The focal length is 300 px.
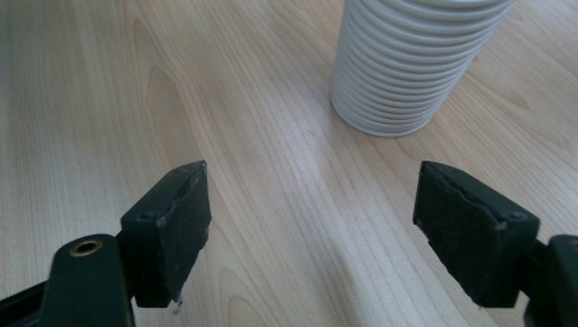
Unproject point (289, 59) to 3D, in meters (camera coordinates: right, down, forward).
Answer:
(0.001, -0.079, 0.224)

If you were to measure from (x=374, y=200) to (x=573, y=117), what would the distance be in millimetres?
151

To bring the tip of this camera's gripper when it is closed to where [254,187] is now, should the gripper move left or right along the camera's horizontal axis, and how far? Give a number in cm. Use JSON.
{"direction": "left", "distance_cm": 2.9}

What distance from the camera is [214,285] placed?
0.15 m

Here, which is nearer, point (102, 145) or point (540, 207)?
point (540, 207)

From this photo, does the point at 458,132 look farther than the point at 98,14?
No

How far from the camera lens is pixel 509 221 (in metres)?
0.06

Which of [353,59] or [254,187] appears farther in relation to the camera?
[254,187]

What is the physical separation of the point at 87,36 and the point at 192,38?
3.42 inches

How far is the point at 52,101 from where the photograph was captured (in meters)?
0.21

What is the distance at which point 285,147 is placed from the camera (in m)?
0.19

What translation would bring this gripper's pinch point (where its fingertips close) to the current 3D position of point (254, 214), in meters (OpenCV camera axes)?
(-0.028, 0.023, 0.058)

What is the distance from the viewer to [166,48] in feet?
0.76

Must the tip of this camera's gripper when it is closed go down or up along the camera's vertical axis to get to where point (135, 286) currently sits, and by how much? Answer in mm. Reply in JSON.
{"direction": "down", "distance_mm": 22}

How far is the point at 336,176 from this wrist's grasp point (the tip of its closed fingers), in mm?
71

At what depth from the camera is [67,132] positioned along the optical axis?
0.649 feet

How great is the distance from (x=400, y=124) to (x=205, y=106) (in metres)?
0.13

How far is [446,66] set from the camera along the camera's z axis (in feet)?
0.46

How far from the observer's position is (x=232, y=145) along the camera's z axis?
0.19m

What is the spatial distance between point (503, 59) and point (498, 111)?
0.05m

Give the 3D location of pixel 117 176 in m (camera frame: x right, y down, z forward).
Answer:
(-0.106, 0.008, 0.183)

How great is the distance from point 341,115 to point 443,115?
0.229ft

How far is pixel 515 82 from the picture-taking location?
0.21m

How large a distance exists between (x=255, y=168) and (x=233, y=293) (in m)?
0.07

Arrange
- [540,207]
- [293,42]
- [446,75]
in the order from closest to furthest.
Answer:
1. [446,75]
2. [540,207]
3. [293,42]

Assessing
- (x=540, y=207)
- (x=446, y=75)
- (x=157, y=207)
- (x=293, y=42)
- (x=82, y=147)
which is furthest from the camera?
(x=293, y=42)

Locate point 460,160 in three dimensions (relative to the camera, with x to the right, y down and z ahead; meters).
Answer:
(0.107, -0.002, 0.184)
